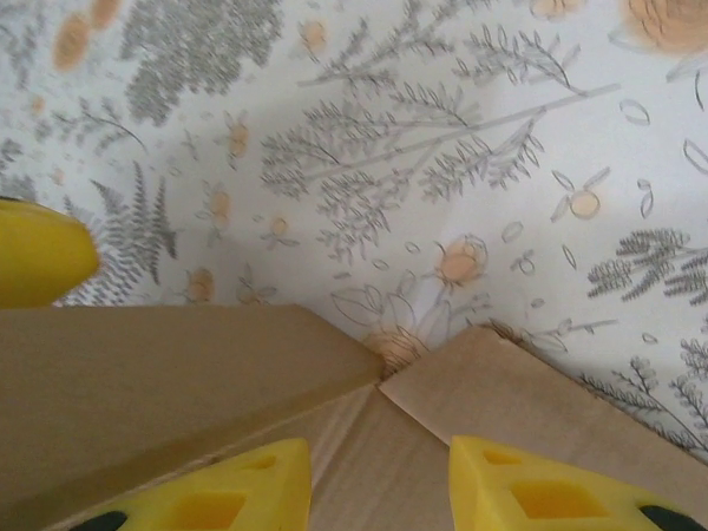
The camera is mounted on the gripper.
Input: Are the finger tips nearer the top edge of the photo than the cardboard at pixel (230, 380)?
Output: No.
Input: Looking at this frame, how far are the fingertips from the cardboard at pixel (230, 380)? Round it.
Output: Close to 5cm.
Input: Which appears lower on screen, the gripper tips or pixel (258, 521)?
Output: In the frame, pixel (258, 521) appears lower than the gripper tips.
